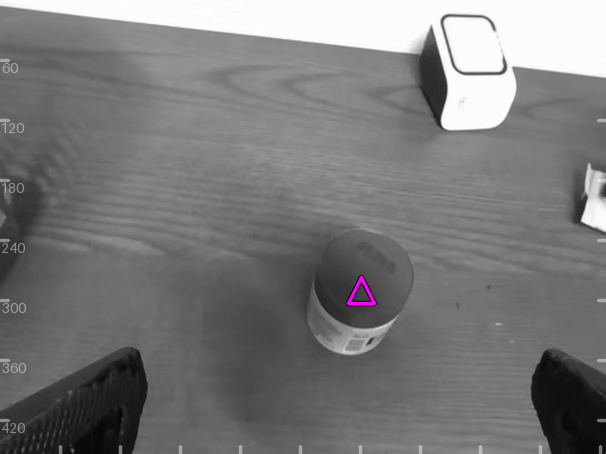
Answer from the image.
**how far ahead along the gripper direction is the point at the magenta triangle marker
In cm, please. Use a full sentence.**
Measured along the approach axis, the fingertips are short of the point at the magenta triangle marker by 15 cm.

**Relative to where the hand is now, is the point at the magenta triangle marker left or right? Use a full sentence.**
The point at the magenta triangle marker lies to the gripper's right.

